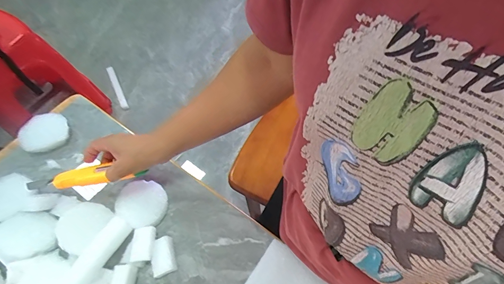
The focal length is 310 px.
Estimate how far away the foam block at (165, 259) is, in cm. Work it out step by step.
Edge pixels: (159, 238), (165, 275)
Real size ≈ 5.7 cm
Size in pixels = √((165 − 159)² + (275 − 238)²) = 37 px
Depth = focal length × real size / size in pixels = 310 × 5.7 / 37 = 47.8 cm
